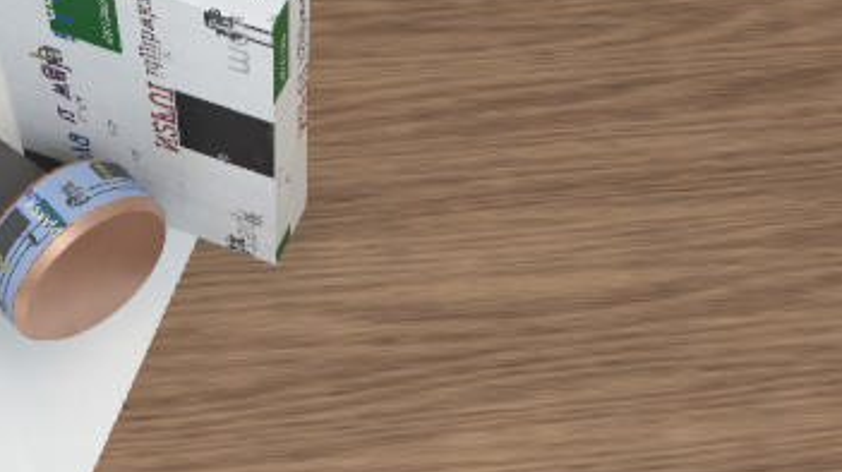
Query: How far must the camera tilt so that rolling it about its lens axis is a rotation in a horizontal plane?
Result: 33 deg
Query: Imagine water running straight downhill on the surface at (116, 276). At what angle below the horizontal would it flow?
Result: 90 deg
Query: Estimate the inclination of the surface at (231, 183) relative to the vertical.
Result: 0 deg
